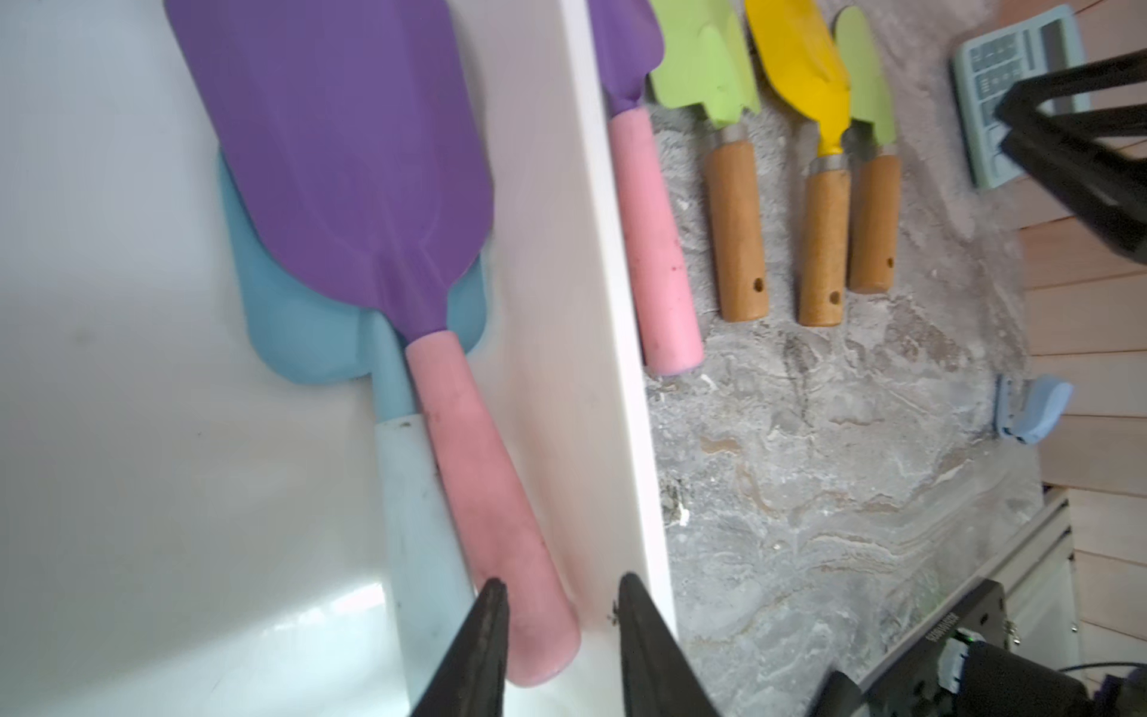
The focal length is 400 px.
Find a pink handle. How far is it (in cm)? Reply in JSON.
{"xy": [503, 524], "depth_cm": 10.4}
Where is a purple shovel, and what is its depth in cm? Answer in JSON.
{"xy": [332, 88], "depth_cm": 10.7}
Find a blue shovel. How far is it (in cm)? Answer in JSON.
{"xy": [320, 339], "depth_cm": 10.7}
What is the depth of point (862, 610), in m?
0.266
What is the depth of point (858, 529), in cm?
26.5
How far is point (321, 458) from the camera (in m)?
0.124
